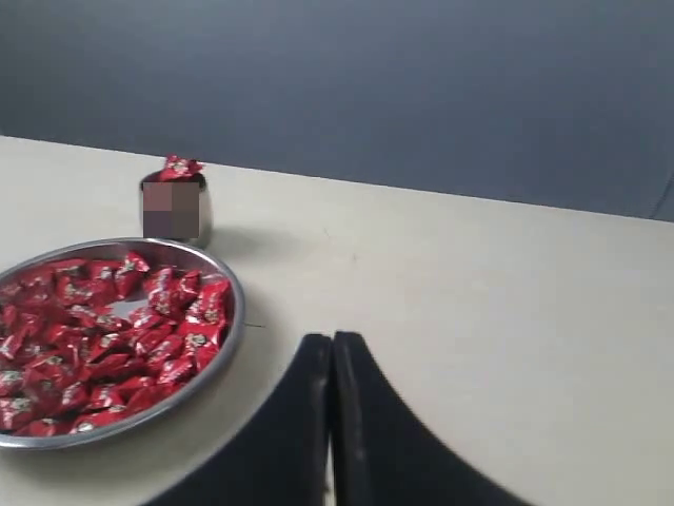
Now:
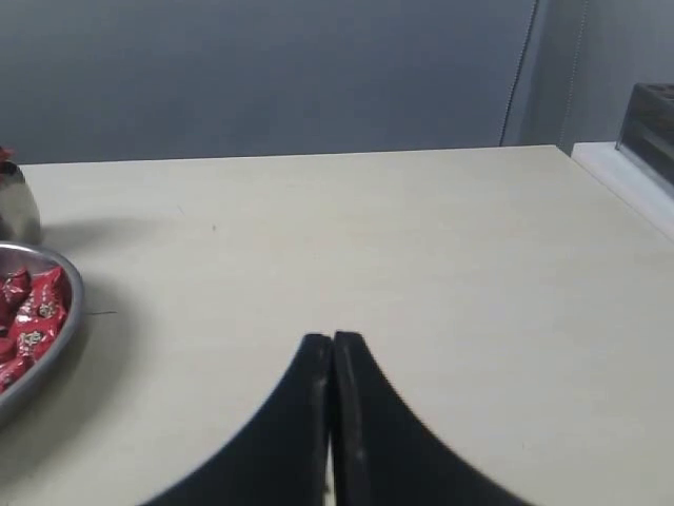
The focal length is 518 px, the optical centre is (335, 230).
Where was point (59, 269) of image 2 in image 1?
[227, 281]
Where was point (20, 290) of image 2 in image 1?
[192, 291]
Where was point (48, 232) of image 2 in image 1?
[216, 235]
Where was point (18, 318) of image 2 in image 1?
[188, 319]
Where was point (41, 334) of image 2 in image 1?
[205, 339]
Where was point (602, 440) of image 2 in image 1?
out of view
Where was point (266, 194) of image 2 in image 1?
[408, 232]
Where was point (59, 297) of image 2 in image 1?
[223, 307]
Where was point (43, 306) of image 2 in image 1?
[209, 311]
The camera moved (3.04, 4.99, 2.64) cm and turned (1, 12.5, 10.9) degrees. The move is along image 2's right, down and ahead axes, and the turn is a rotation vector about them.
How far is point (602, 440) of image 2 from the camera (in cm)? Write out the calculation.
Match in image 1: out of view, so can't triangulate
Depth by eye ≈ 32.0 cm
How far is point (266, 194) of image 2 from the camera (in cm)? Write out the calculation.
Match in image 1: (408, 232)
Lens distortion: small
Corrected for the turn = (408, 232) rotated by (-1, -12.5, -10.9) degrees = (295, 238)
Shift in y = 238 - 194 = 44 px
Pixels from centre = 238 - 230 = 8 px
Depth = (focal length * move down - pixels from centre * move ahead) / shift = (518 * 4.99 - 8 * 2.64) / 44 = (2584.82 - 21.12) / 44 = 2563.7 / 44 = 58.3 cm
